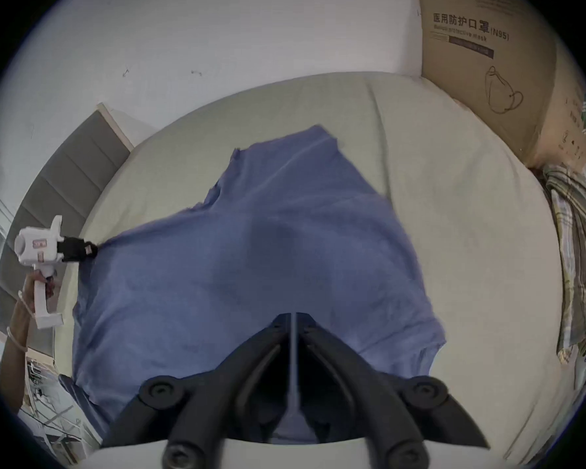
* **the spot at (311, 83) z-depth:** 18.5 inches
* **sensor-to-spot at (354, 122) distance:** 11.1 inches
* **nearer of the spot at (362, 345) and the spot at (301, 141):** the spot at (362, 345)
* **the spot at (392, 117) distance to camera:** 10.8 inches
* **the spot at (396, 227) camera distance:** 6.3 inches
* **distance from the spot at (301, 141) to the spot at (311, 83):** 16.1 inches
